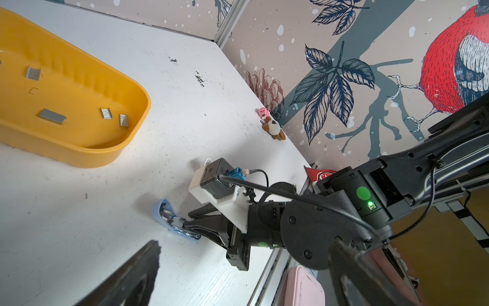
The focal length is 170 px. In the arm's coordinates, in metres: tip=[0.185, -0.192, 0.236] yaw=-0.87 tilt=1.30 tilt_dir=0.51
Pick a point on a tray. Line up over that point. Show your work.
Tray: pixel (79, 156)
Going straight down, the gripper lands at: (141, 296)
Error right in the picture ≈ -0.136 m
Error up in the picture ≈ 0.124 m
Picture right, in the arm's axes = (cos(yaw), sin(yaw)) = (cos(-0.87), sin(-0.87)) = (0.645, -0.764)
Picture up, in the arm's axes = (-sin(yaw), cos(yaw)) = (0.764, 0.645)
Move = error right · picture right + error up · picture up = -0.136 · (0.645, -0.764) + 0.124 · (0.764, 0.645) = (0.007, 0.184) m
New position = tip + move = (0.185, -0.192) + (0.007, 0.184) = (0.192, -0.008) m
Length of the move = √(0.007² + 0.184²) = 0.184 m
Lined up before the move (within 0.02 m)? 0.184 ≥ 0.02, so no
